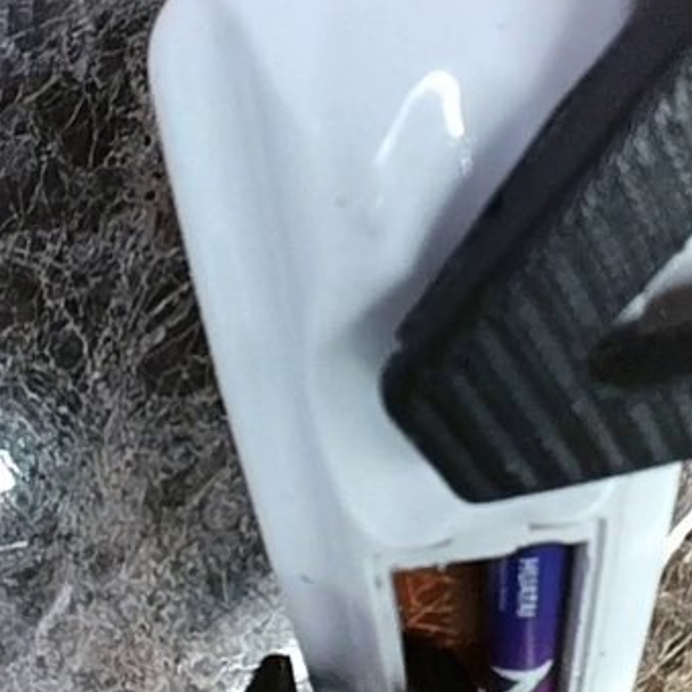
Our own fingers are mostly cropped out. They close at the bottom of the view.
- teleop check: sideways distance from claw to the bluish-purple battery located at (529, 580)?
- Right by 19 mm
